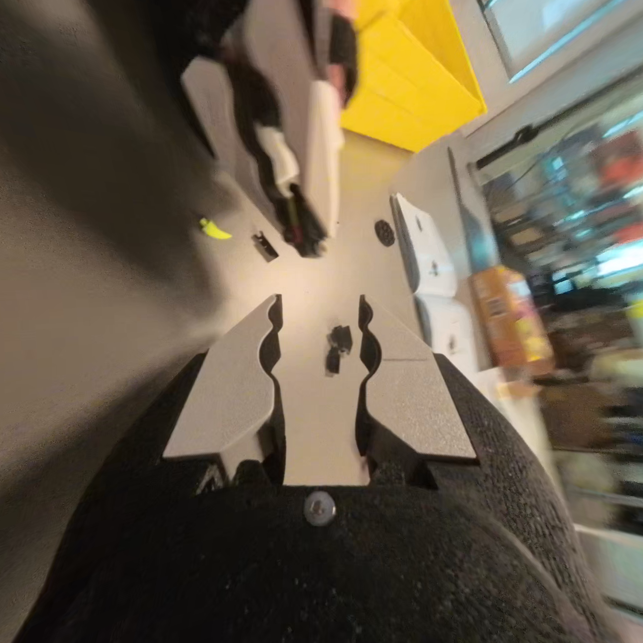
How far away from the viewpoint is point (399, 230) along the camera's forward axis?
0.339 meters

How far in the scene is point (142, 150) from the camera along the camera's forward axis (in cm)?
15.8

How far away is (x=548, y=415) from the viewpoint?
2.211 m

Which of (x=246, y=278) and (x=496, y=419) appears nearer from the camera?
(x=496, y=419)

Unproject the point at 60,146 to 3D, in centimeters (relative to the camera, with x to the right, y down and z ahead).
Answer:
(-12.8, -8.6, 13.2)

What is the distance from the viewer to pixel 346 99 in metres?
0.148

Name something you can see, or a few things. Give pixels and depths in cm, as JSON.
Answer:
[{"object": "orange box", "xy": [504, 313], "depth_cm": 42.3}, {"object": "yellow bin", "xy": [410, 80], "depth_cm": 25.9}, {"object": "open instruction booklet", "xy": [428, 250], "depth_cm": 35.2}, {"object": "white table", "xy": [313, 275], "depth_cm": 22.4}]

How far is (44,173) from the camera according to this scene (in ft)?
0.413

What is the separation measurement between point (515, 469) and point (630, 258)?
6103 millimetres

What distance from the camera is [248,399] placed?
7.7 centimetres

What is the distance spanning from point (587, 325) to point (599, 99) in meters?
3.490

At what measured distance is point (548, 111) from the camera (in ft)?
7.944

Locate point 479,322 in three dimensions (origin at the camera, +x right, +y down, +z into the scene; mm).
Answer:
(258, 1, 441)

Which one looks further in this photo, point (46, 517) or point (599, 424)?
point (599, 424)

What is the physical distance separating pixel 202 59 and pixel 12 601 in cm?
22.9

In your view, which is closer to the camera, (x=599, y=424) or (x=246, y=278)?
(x=246, y=278)

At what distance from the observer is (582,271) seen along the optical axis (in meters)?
4.076

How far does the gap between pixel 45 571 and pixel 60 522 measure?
1.5cm
